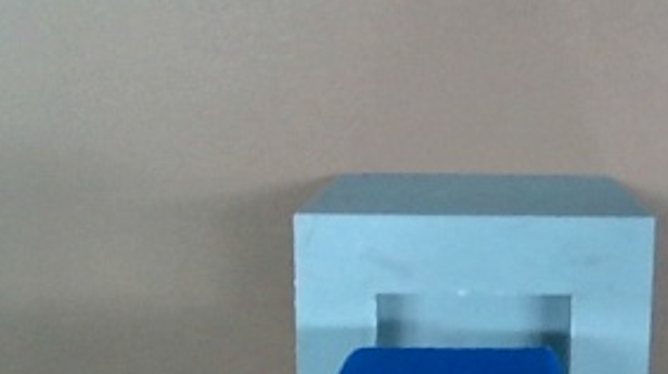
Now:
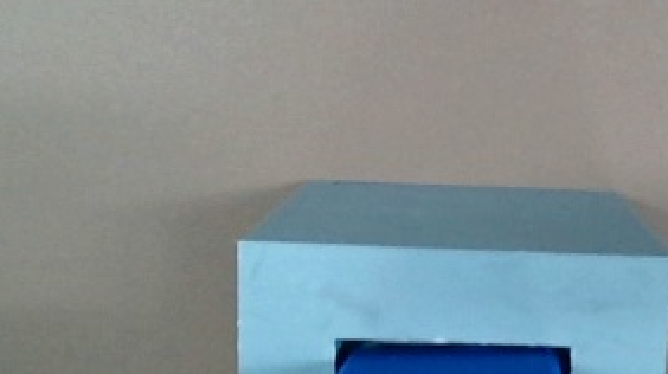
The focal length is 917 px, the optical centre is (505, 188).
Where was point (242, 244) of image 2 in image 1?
[297, 217]
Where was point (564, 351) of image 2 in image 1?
[566, 303]
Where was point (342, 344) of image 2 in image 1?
[381, 300]
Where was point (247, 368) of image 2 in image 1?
[304, 325]
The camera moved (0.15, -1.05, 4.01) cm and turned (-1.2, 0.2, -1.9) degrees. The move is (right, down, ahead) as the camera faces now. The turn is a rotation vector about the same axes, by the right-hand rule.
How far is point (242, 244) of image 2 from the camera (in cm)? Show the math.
Same point in image 1: (297, 217)
Lens distortion: small
Corrected for the turn = (297, 217) rotated by (1.2, -0.2, 1.9) degrees = (293, 191)
Disparity in y = 191 - 244 = -53 px
Pixels from centre = 191 - 188 = 3 px
Depth = (focal length * move down - pixels from centre * move ahead) / disparity = (917 * (-1.05) - 3 * 4.01) / (-53) = (-962.85 - 12.03) / (-53) = -974.88 / (-53) = 18.4 cm
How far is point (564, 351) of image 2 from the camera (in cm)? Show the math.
Same point in image 1: (566, 303)
Lens distortion: small
Corrected for the turn = (566, 303) rotated by (1.2, -0.2, 1.9) degrees = (559, 285)
Disparity in y = 285 - 351 = -66 px
Pixels from centre = 285 - 188 = 97 px
Depth = (focal length * move down - pixels from centre * move ahead) / disparity = (917 * (-1.05) - 97 * 4.01) / (-66) = (-962.85 - 388.97) / (-66) = -1351.82 / (-66) = 20.5 cm
